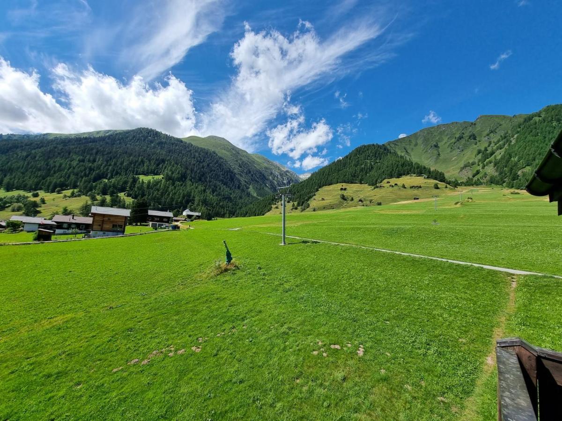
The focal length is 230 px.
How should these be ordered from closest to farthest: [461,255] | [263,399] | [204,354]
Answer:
1. [263,399]
2. [204,354]
3. [461,255]

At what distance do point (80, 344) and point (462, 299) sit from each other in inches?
980

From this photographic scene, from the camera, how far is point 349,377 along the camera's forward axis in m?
9.88

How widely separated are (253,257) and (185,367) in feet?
72.4

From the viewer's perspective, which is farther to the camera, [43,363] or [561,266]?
[561,266]

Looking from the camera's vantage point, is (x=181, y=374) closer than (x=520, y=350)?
No

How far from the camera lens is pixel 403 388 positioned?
9.24m

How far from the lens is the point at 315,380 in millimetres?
9820

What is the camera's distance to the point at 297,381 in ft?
32.2

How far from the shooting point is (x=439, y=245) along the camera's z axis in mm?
32500

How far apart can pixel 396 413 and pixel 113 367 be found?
12804 millimetres

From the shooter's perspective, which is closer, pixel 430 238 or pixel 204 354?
pixel 204 354

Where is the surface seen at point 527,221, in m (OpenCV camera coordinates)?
(46.24, 1.98, 42.97)

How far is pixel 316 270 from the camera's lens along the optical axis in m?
24.8

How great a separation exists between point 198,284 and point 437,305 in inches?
794

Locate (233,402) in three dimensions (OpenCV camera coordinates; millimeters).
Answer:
(-1853, 7511, 8914)

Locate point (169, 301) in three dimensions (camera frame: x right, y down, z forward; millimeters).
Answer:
(-9073, 7430, 18656)

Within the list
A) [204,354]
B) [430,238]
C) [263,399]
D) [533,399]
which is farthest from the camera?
[430,238]

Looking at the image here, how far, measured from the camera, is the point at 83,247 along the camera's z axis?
1964 inches

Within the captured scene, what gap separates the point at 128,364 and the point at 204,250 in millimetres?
30835

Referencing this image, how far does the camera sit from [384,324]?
45.3 feet

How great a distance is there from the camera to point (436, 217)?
57.5 m

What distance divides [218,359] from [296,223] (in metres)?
67.7
